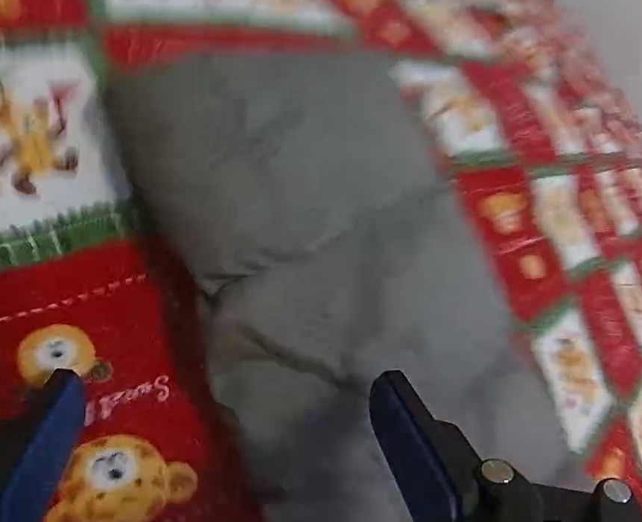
Operator: How far off is the surface at (84, 377) from the surface at (449, 140), in m? A rough figure will do. Tell me briefly.
Robot: roughly 0.20 m
Operator: Next: the surface at (91, 426) or the surface at (354, 409), which is closer to the camera? Tell me briefly.
Robot: The surface at (91, 426) is closer to the camera.
Operator: What is the range offset of the surface at (449, 140) behind the surface at (112, 400), in m? A rough figure will do. Tell me briefly.
Robot: Around 0.13 m deeper.
Operator: I want to know how far the surface at (84, 377) is from the camera. Use m. A rough figure will do. Tell me briefly.
Robot: The surface at (84, 377) sits about 0.09 m away.
Operator: Please report the distance between the lens and the surface at (99, 178). Use m. A rough figure will do. Tell me briefly.
Robot: It's 0.11 m away.
Operator: Please give distance of the surface at (608, 261) from the surface at (91, 426). Use m. A rough figure will do. Tell me briefly.
Robot: Looks like 0.33 m.
